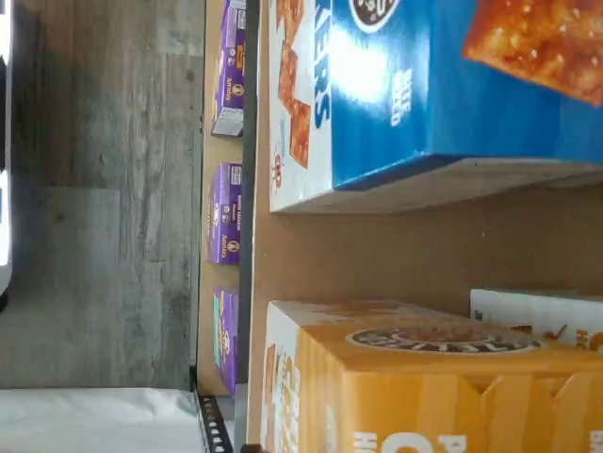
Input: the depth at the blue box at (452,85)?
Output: 12.6 cm.
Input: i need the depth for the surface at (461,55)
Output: 12.6 cm.
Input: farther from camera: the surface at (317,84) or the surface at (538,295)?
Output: The surface at (538,295).
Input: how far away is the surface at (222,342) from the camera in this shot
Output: 84.4 cm.
